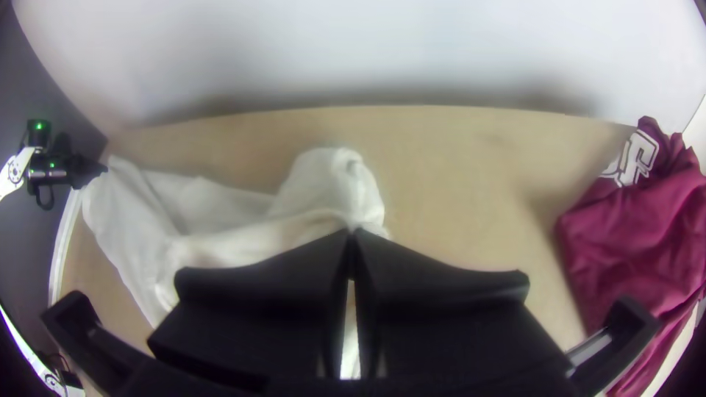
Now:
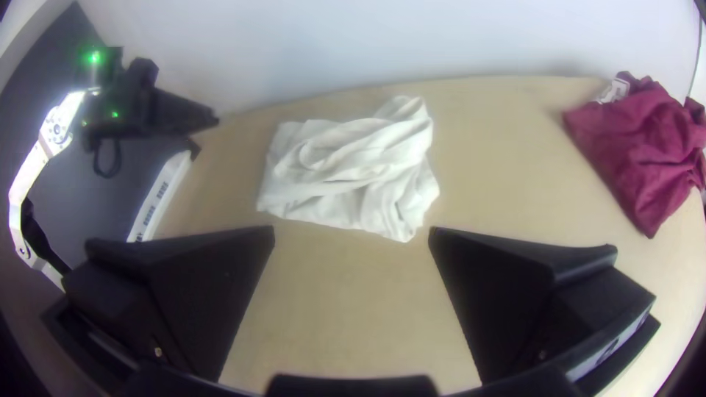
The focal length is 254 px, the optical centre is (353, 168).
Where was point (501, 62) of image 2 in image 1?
[447, 68]
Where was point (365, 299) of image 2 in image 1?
out of view
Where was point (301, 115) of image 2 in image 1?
[158, 148]
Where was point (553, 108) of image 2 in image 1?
[539, 189]
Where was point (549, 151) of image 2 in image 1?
hidden
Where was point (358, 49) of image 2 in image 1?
[232, 48]
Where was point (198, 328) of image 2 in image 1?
on the gripper
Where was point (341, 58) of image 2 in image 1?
[214, 60]
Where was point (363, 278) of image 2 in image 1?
out of view
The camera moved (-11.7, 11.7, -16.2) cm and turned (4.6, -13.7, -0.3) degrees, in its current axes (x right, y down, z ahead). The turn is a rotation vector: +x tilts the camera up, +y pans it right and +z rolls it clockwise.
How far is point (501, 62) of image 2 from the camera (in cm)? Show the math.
Same point in image 1: (447, 68)
Lens distortion: too large to triangulate
Depth: about 44.2 cm
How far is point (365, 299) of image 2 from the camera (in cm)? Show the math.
Same point in image 1: out of view, so can't triangulate
Depth: about 25.3 cm
